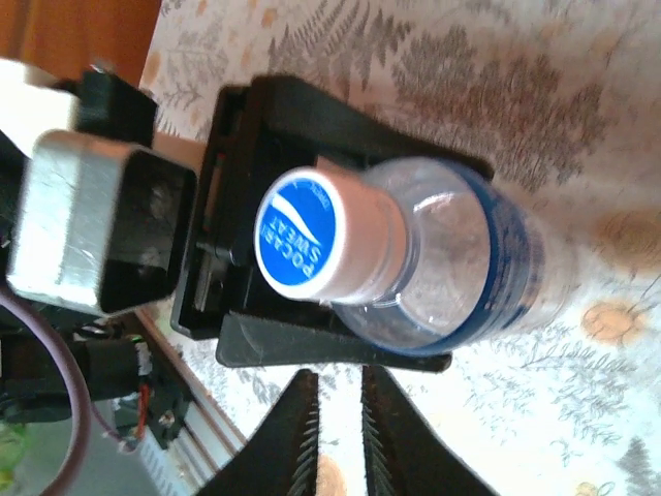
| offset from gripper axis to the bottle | right 23 mm, then up 22 mm |
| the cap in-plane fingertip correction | left 3 mm, then up 38 mm |
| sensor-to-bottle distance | 106 mm |
